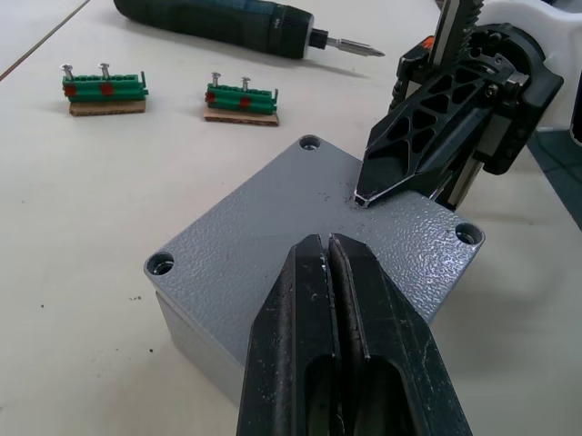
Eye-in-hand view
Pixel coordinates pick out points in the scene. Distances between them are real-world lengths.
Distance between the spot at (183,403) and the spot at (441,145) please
My estimate is 13.2cm.
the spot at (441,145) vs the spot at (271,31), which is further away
Looks like the spot at (271,31).
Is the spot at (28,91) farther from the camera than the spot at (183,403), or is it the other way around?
It would be the spot at (28,91).
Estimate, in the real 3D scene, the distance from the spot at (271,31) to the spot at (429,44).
About 16.7cm.
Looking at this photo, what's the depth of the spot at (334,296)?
Roughly 7.2cm from the viewpoint.
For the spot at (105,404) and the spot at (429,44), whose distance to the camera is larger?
That would be the spot at (429,44).
